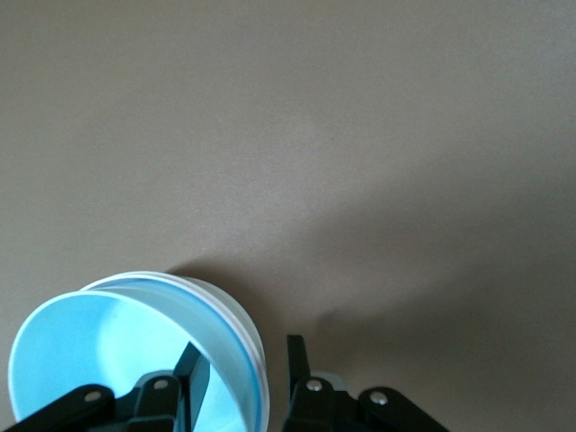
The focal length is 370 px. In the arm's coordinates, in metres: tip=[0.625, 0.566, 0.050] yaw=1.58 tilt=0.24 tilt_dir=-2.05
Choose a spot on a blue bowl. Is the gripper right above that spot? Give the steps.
Blue bowl: pixel (99, 354)
Going straight down, the gripper lands at: (248, 356)
Offset right in the picture ≈ -0.090 m
Offset up in the picture ≈ -0.012 m
Picture right, in the arm's axes = (cos(yaw), sin(yaw)) = (cos(1.58), sin(1.58)) = (-0.009, 1.000)
Picture up, in the arm's axes = (-sin(yaw), cos(yaw)) = (-1.000, -0.009)
Move = offset right × picture right + offset up × picture up = -0.090 × (-0.009, 1.000) + (-0.012) × (-1.000, -0.009) = (0.013, -0.090) m
Goal = tip + move = (0.625, 0.566) + (0.013, -0.090) = (0.638, 0.476) m
Length of the move = √(0.013² + (-0.090)²) = 0.091 m
Lined up (within 0.02 m)? 0.091 ≥ 0.02, so no
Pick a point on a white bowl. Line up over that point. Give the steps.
White bowl: pixel (216, 302)
Going straight down, the gripper lands at: (248, 356)
Offset right in the picture ≈ -0.019 m
Offset up in the picture ≈ 0.021 m
Picture right, in the arm's axes = (cos(yaw), sin(yaw)) = (cos(1.58), sin(1.58)) = (-0.009, 1.000)
Picture up, in the arm's axes = (-sin(yaw), cos(yaw)) = (-1.000, -0.009)
Move = offset right × picture right + offset up × picture up = -0.019 × (-0.009, 1.000) + 0.021 × (-1.000, -0.009) = (-0.021, -0.019) m
Goal = tip + move = (0.625, 0.566) + (-0.021, -0.019) = (0.604, 0.547) m
Length of the move = √((-0.021)² + (-0.019)²) = 0.028 m
Lined up before the move (within 0.02 m)? 0.028 ≥ 0.02, so no
